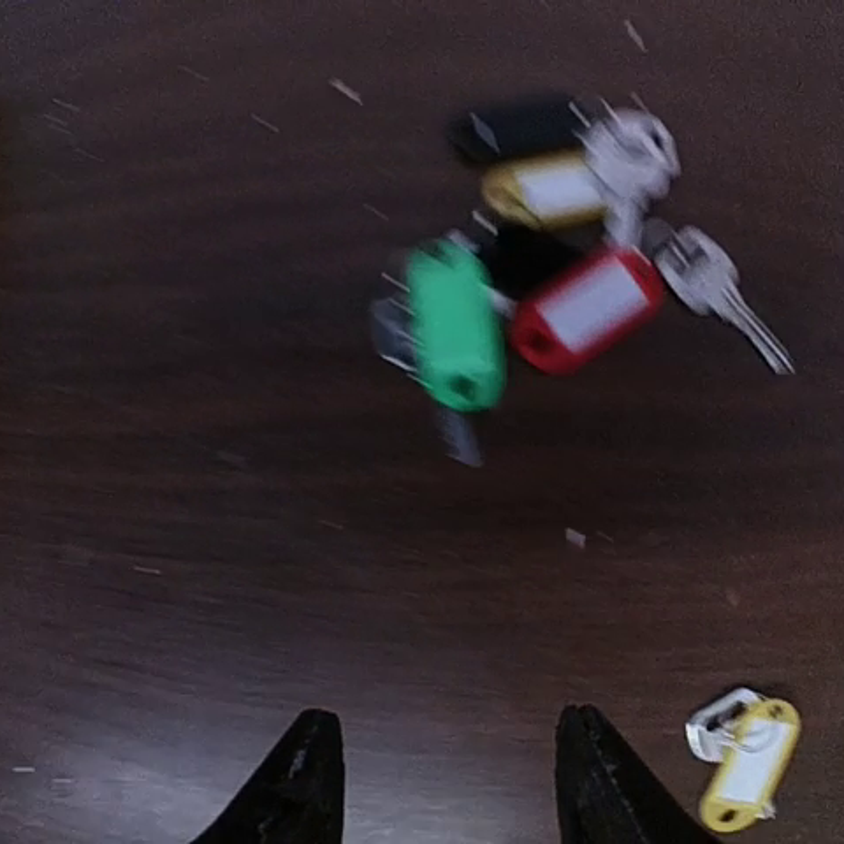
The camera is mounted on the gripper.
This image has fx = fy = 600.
With zero at the image's left edge, would a horizontal ruler reading at the yellow tag @ [756, 756] exceed one at the red clip? Yes.
If the red clip were pulled directly toward the yellow tag @ [756, 756], would it move to the left or right in the image? Right.
